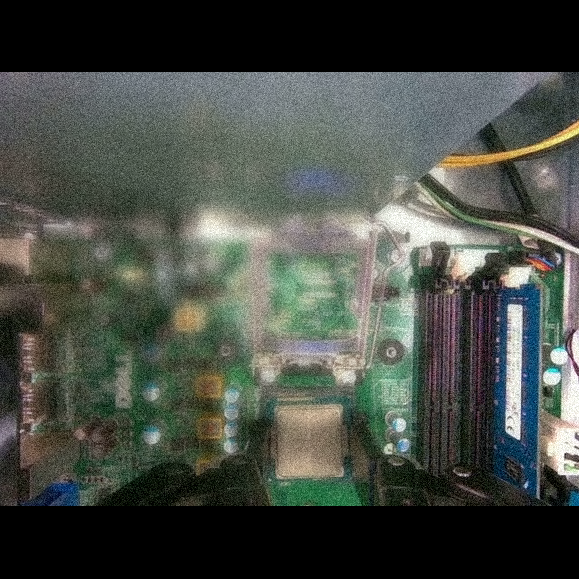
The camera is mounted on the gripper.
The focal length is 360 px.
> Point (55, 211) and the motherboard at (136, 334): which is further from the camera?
motherboard at (136, 334)
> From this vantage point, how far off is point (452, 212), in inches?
6.2
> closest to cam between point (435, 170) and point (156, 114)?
point (156, 114)
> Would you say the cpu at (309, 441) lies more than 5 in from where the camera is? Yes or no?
yes
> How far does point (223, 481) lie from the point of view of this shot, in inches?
3.6
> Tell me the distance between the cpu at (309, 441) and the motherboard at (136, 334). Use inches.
3.6
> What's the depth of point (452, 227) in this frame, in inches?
6.7
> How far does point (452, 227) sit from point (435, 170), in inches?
1.1
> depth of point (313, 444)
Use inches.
6.1
